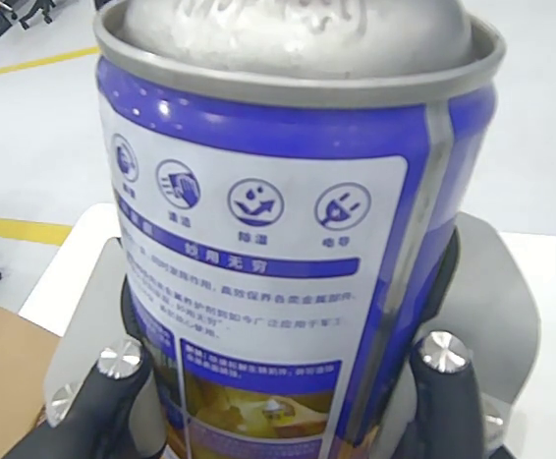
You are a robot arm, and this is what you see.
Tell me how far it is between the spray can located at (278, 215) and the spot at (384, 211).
1.4 cm.
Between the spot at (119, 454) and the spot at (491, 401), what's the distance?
6.6 cm.
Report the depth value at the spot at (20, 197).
224.0 cm.
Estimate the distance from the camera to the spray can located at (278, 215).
6.2 cm.
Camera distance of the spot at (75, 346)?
9.1 cm.
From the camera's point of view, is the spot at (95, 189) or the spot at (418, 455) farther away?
The spot at (95, 189).
